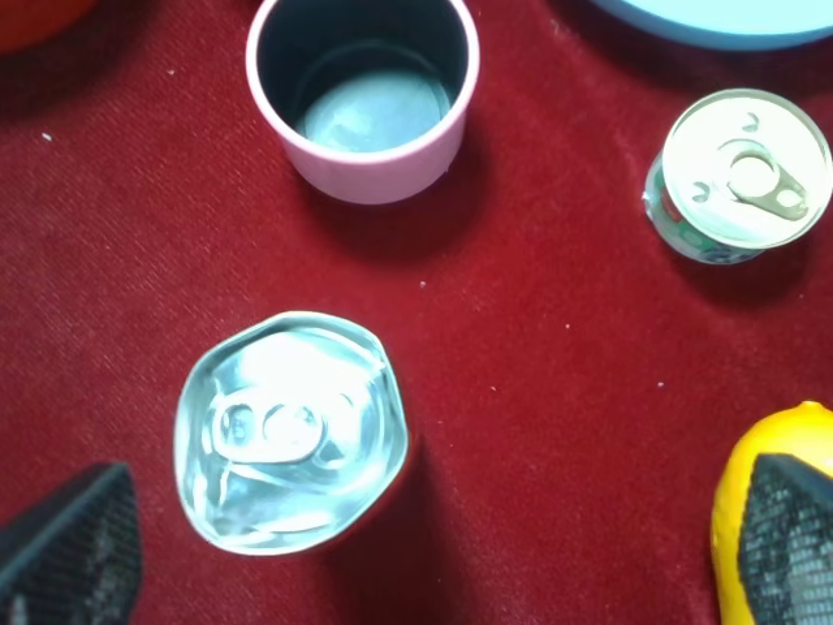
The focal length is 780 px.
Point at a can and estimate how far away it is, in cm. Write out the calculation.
Position in the image: (738, 182)
Edges: (700, 260), (784, 99)
Size in the image = sqrt((784 - 700)^2 + (260 - 99)^2) = 182 px
Real size: about 7.0 cm
Distance from the camera = focal length * real size / size in the image = 780 * 7.0 / 182 = 30.0 cm
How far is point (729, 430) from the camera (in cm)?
32.2
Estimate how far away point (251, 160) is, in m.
0.343
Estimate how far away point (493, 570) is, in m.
0.310
